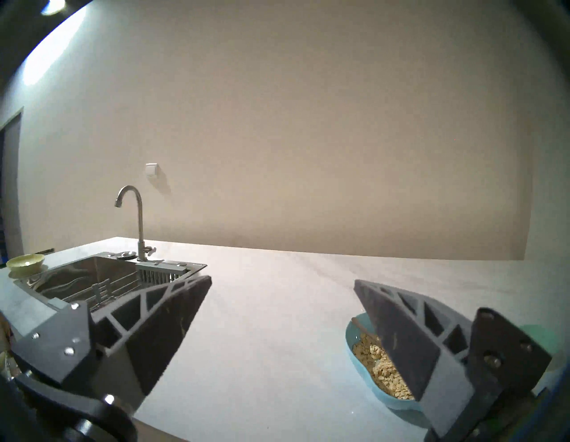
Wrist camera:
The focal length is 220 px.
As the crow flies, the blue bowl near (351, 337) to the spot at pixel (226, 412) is 23.0cm.
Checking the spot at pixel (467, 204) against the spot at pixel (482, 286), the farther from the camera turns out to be the spot at pixel (467, 204).
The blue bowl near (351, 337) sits 36.1cm from the camera.
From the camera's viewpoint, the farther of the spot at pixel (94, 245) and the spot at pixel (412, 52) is the spot at pixel (94, 245).
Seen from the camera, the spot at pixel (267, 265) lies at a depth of 86.5cm.
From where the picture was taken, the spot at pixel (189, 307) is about 8.7cm away.
